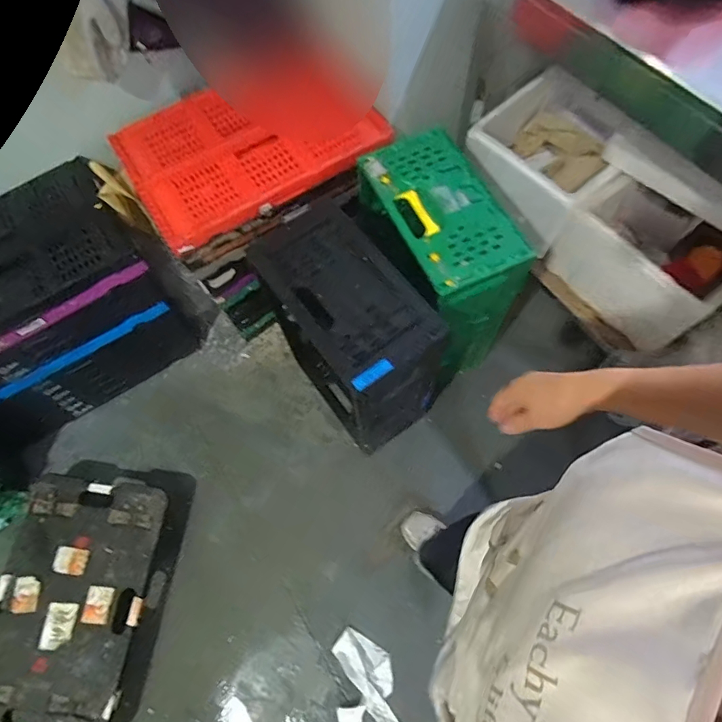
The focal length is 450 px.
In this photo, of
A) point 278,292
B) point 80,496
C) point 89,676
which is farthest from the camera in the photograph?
point 80,496

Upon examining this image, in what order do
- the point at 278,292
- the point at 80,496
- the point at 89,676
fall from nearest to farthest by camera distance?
the point at 278,292 → the point at 89,676 → the point at 80,496

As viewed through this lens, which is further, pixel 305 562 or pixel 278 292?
pixel 305 562

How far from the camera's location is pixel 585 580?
0.225 meters

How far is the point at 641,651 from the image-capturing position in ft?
0.599

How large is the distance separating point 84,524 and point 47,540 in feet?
0.333

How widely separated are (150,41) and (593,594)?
4.220ft

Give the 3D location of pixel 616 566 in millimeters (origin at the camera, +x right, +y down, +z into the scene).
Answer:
(124, 100, 219)

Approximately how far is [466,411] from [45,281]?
118.5 centimetres

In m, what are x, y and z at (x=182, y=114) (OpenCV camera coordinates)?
(-0.446, -0.615, 1.121)

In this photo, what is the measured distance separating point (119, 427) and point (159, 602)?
0.531 metres

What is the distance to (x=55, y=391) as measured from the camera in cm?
125.5

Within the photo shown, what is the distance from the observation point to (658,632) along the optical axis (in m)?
0.184

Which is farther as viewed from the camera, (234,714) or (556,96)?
(556,96)

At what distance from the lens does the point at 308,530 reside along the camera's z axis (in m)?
1.217

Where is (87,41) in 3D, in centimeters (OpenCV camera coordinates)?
(-54.9, -64.2, 90.3)

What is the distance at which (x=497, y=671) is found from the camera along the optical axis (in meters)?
0.238

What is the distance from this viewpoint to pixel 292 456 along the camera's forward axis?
1.256 meters

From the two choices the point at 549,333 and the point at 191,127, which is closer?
the point at 191,127

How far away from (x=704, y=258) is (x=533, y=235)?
0.414 metres

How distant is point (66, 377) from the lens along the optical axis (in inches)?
48.72

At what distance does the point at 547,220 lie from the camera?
1180 millimetres

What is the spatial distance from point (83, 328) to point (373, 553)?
100.6 centimetres
